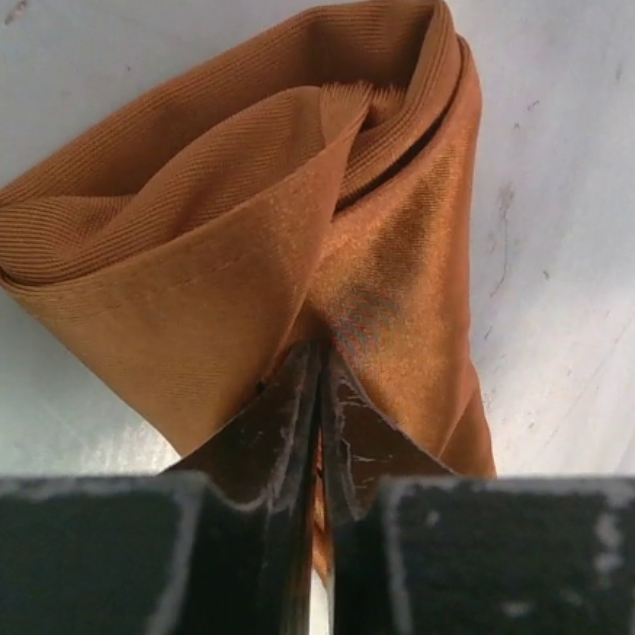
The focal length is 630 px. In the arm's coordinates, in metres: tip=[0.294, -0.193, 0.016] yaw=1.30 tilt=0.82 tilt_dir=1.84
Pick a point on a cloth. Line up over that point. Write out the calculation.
Cloth: at (240, 224)
Going straight down, the gripper lands at: (291, 347)
Gap right in the image ~ -0.029 m
Gap up in the image ~ 0.048 m
Image right, in the arm's axes = (cos(yaw), sin(yaw)) = (cos(1.30), sin(1.30)) = (0.267, 0.964)
Image up, in the arm's axes = (-sin(yaw), cos(yaw)) = (-0.964, 0.267)
Move = gap right * image right + gap up * image up = -0.029 * (0.267, 0.964) + 0.048 * (-0.964, 0.267) = (-0.054, -0.015) m
New position = tip + move = (0.294, -0.193) + (-0.054, -0.015) = (0.240, -0.208) m
Length of the move = sqrt((-0.054)**2 + (-0.015)**2) = 0.056 m
Lined up to begin with (within 0.02 m)? 0.056 >= 0.02, so no
